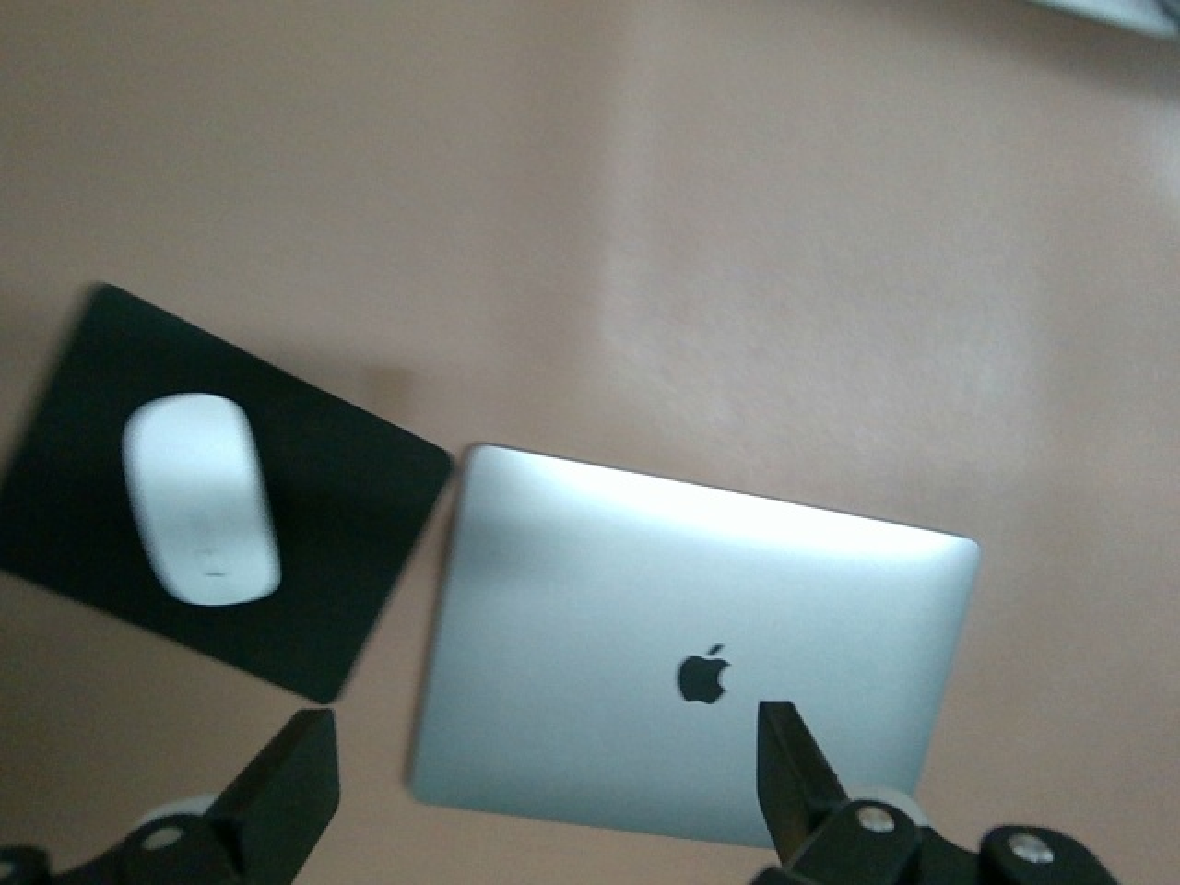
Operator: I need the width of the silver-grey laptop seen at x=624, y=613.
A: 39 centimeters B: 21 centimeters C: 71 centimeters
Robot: B
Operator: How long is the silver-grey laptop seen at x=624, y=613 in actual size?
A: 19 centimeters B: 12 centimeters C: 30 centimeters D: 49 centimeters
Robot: C
